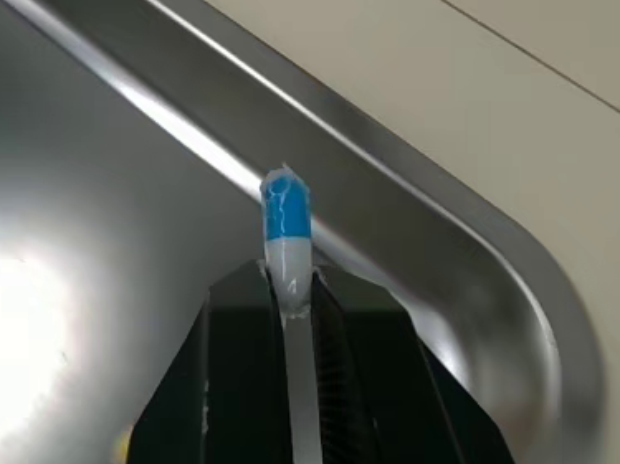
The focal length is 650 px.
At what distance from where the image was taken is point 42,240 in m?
0.17

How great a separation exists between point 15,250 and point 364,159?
3.89 inches

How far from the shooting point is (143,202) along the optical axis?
0.18 meters

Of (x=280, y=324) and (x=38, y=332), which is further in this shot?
(x=38, y=332)

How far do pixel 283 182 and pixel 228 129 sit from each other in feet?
0.32

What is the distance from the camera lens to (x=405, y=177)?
0.572 ft

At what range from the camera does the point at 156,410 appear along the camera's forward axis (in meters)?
0.07

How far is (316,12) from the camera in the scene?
227 mm

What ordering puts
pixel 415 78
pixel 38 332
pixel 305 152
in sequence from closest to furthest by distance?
pixel 38 332 < pixel 305 152 < pixel 415 78

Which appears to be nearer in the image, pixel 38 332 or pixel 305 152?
pixel 38 332

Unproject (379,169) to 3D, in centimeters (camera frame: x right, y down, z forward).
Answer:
(1.8, -1.7, 17.7)

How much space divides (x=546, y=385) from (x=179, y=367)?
10.7 cm

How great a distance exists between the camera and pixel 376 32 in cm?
22.8

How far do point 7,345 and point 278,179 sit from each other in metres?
0.10

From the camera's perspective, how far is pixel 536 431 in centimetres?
14.5

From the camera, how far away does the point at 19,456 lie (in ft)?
0.48

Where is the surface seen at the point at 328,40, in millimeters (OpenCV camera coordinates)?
(5, -65, 221)

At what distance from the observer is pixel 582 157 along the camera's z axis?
216mm

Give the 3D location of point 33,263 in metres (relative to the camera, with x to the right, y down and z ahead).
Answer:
(-0.075, 0.009, 0.169)

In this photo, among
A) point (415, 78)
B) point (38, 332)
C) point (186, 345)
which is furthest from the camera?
point (415, 78)

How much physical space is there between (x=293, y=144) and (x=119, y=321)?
0.07 m

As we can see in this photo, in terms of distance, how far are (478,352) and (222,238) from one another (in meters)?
0.07

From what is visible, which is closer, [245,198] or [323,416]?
[323,416]
